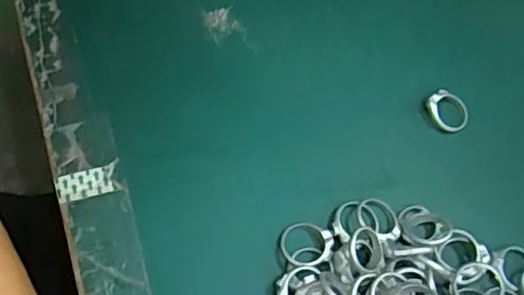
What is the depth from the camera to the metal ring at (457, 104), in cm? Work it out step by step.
Edges: (434, 92), (461, 131)
True size across the view ≈ 2.4 cm
Size in the image = √((461 − 434)² + (131 − 92)²) = 47 px
Focal length ≈ 590 px
Depth = focal length × true size ÷ size in the image = 590 × 2.4 ÷ 47 = 30.1 cm
